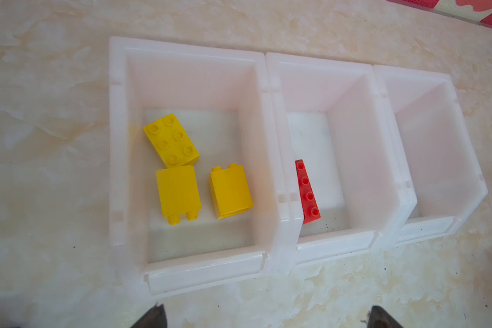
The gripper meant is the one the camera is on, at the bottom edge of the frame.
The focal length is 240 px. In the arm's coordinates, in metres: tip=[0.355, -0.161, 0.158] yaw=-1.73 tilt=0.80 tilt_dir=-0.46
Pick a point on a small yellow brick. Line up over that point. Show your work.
Small yellow brick: pixel (176, 180)
Spot straight below the gripper: (224, 286)
Offset right in the picture ≈ -0.046 m
Offset up in the picture ≈ 0.083 m
Picture right, in the arm's axes = (cos(yaw), sin(yaw)) = (cos(-1.73), sin(-1.73)) = (-0.159, -0.987)
Picture up, in the arm's axes = (-sin(yaw), cos(yaw)) = (0.987, -0.159)
Move = offset right * picture right + offset up * picture up = -0.046 * (-0.159, -0.987) + 0.083 * (0.987, -0.159) = (0.089, 0.032) m
Target = tip + move = (0.355, -0.161) + (0.089, 0.032) = (0.444, -0.129) m
Distance to move = sqrt(0.089^2 + 0.032^2) = 0.095 m
Lined up to begin with (within 0.02 m)? 0.095 >= 0.02, so no
